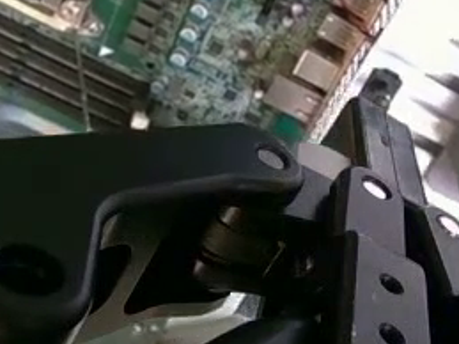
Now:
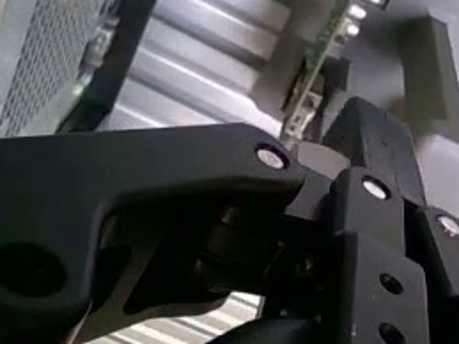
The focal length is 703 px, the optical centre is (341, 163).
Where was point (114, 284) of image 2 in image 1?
on the gripper
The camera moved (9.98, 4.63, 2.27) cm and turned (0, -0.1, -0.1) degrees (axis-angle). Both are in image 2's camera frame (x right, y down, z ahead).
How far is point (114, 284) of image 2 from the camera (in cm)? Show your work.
In image 1: it moves with the camera, so can't triangulate
Depth ≈ 9.3 cm
